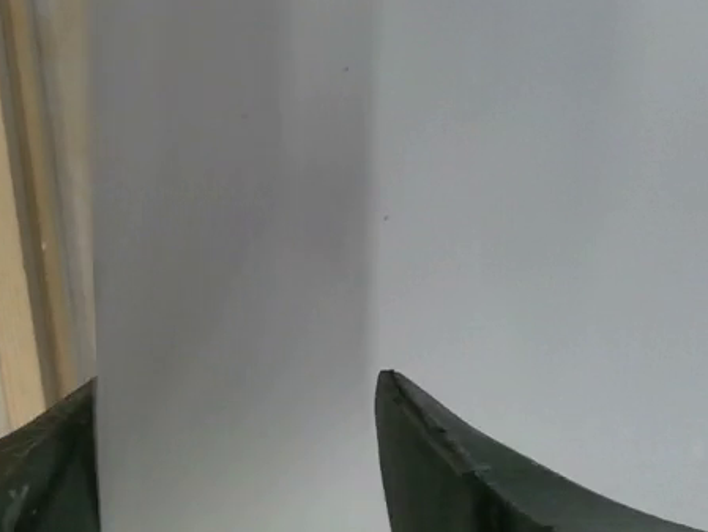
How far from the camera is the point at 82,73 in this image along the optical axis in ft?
0.685

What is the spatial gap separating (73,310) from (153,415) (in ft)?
0.153

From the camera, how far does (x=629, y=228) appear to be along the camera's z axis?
215 mm

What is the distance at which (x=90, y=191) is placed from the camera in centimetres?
21.6

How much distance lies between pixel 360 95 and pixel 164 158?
0.211 ft

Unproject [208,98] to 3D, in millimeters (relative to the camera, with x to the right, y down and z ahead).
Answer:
(-46, -52, 210)

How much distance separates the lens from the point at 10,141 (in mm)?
200

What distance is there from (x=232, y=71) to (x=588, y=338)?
0.453ft

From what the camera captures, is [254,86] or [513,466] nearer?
[513,466]

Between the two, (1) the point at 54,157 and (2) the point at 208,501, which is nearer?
(1) the point at 54,157

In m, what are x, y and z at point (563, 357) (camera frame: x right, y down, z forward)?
(0.065, 0.029, 0.224)

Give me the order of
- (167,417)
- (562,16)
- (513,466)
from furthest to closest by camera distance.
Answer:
1. (167,417)
2. (562,16)
3. (513,466)

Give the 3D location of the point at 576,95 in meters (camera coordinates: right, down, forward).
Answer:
(0.063, -0.049, 0.207)

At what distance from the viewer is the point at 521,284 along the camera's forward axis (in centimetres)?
21.9

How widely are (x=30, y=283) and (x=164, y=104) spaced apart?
0.235 ft

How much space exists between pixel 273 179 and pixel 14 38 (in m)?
0.091

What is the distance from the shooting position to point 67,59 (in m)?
0.208

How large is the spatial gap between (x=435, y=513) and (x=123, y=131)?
165mm

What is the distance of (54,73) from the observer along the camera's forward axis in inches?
8.23

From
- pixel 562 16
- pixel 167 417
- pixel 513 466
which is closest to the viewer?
pixel 513 466

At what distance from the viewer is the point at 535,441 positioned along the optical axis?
9.04 inches

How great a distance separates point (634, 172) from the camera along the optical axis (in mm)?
211

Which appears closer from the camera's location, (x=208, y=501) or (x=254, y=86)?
(x=254, y=86)
